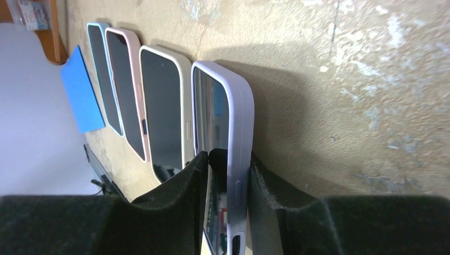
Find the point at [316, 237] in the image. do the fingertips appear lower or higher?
higher
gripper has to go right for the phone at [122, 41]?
nope
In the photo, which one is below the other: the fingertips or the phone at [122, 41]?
the fingertips
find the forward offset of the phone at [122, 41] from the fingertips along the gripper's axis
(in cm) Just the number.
12.6
